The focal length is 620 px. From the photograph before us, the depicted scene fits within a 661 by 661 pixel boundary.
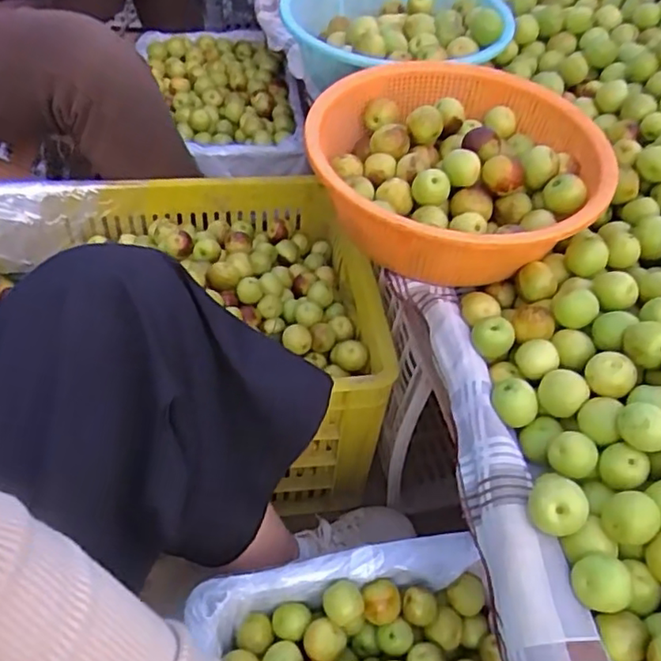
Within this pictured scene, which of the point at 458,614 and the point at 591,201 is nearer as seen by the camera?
the point at 591,201

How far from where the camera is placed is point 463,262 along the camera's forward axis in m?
0.50

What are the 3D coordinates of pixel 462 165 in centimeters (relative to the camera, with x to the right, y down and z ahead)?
(11.5, -14.4, 54.3)

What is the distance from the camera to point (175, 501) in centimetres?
42.0

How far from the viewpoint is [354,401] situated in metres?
0.63

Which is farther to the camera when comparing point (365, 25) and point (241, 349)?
point (365, 25)

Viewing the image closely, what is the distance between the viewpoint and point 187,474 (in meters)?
0.42

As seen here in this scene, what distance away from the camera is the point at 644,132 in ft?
2.09

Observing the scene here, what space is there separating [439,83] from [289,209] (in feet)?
1.01

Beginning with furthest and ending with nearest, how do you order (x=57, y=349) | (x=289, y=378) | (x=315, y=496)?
(x=315, y=496) > (x=289, y=378) > (x=57, y=349)

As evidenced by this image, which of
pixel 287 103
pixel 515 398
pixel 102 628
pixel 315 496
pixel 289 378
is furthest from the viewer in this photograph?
pixel 287 103

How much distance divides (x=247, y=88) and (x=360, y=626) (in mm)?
921

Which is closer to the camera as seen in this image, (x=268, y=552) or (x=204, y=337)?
(x=204, y=337)

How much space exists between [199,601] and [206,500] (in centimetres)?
8.2

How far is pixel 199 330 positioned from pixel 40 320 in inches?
4.35

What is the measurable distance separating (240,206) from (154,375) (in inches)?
20.20

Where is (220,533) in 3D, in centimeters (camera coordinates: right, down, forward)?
(-10.0, 18.5, 56.8)

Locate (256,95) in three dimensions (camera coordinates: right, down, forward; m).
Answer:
(-0.128, -0.408, 1.080)

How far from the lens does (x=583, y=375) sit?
1.479ft

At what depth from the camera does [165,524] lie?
420 millimetres

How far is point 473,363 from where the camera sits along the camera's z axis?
48.6 cm

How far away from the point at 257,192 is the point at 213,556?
480 millimetres

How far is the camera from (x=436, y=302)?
530mm
